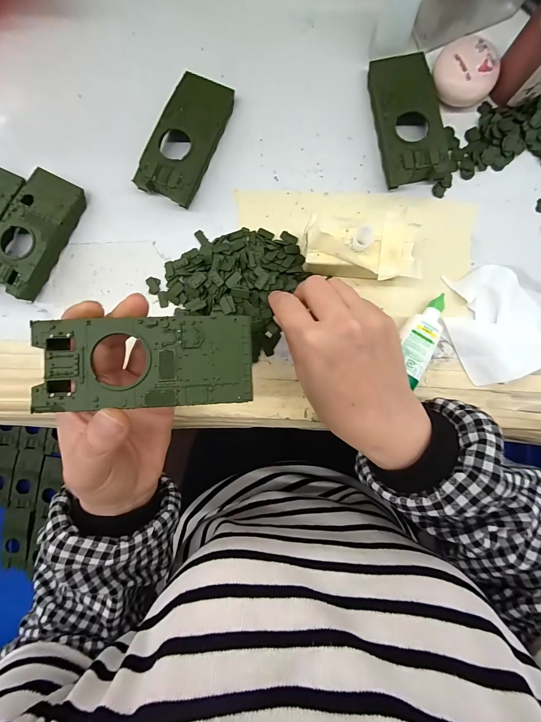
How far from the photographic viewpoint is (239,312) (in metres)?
0.248

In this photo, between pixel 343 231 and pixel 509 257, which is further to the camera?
pixel 509 257

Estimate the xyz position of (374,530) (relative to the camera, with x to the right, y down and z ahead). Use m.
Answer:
(0.086, 0.140, 0.252)

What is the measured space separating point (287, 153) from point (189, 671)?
35.9 cm

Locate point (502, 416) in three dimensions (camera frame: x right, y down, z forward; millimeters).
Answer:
(194, 47, 254)

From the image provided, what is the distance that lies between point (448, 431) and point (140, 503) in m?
0.231

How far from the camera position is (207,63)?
0.871ft

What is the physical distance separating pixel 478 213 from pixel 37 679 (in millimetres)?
455

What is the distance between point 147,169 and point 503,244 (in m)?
0.301

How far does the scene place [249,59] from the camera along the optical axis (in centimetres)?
26.6

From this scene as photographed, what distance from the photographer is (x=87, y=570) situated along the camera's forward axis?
0.226 metres

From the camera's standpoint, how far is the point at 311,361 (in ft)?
0.601

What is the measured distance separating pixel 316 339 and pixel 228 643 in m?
0.173

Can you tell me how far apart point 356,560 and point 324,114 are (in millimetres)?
356

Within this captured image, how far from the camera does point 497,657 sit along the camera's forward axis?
15.9cm

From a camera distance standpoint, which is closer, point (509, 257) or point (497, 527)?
point (497, 527)

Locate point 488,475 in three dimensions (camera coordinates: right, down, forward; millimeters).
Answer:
(129, 68, 181)

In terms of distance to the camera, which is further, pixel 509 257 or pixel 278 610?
pixel 509 257

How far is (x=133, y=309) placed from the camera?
6.33 inches

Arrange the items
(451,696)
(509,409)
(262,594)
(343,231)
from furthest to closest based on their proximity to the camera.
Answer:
(509,409) → (343,231) → (262,594) → (451,696)

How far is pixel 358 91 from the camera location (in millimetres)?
259

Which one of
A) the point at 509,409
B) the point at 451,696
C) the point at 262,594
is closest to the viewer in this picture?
the point at 451,696

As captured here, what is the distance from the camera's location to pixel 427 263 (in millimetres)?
259
